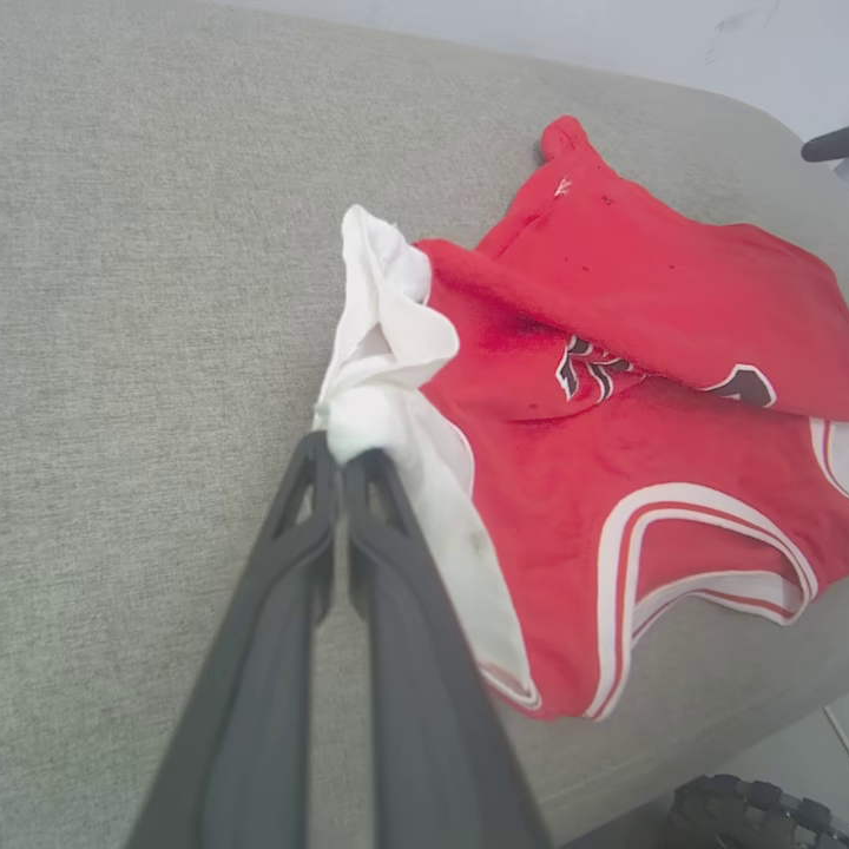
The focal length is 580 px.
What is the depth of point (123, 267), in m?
0.242
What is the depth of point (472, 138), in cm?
36.7
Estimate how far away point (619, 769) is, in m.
0.233
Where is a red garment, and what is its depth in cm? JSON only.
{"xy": [662, 334], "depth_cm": 27.0}
